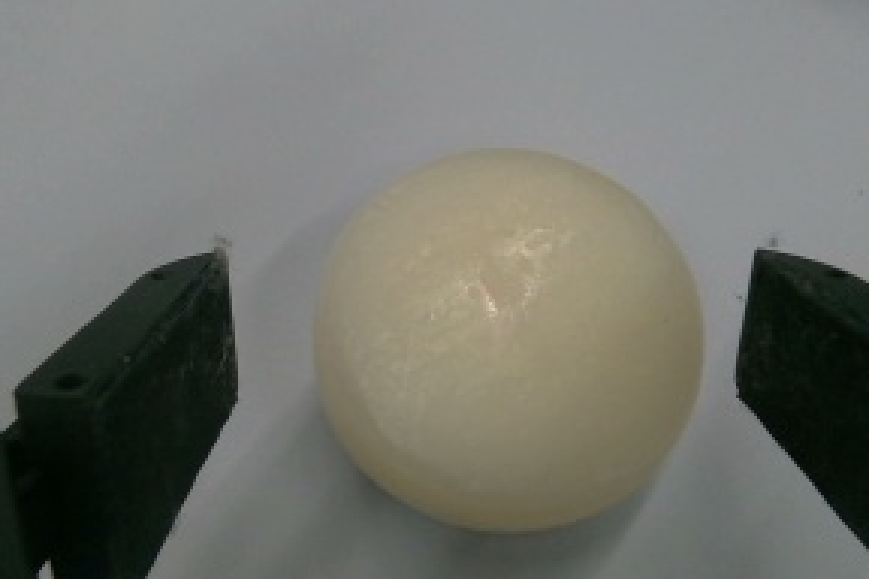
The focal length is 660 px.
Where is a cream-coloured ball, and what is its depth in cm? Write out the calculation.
Pixel: (511, 327)
Endpoints: (315, 340), (701, 340)
Size in pixels = 701 - 315 = 386 px
Actual size: about 6.2 cm
Distance = focal length * actual size / size in pixels = 660 * 6.2 / 386 = 10.6 cm
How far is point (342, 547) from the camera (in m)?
0.121
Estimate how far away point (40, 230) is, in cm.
15.2
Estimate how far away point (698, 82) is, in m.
0.172
